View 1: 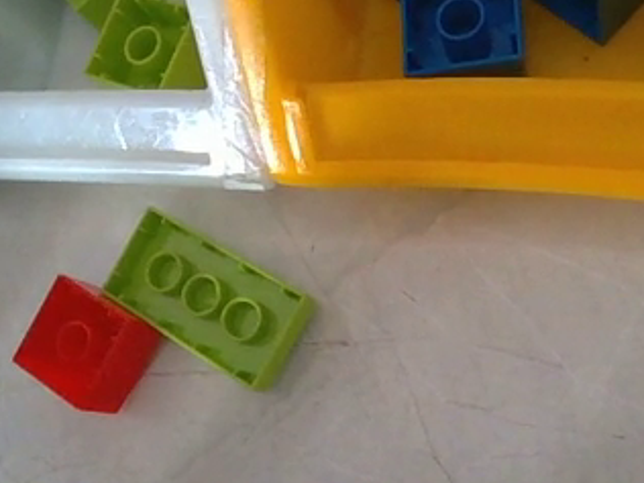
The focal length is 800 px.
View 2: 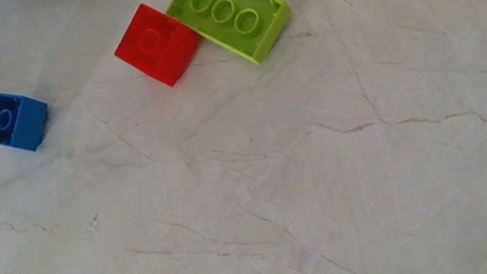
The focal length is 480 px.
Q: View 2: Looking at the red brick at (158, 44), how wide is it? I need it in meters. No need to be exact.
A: About 0.04 meters.
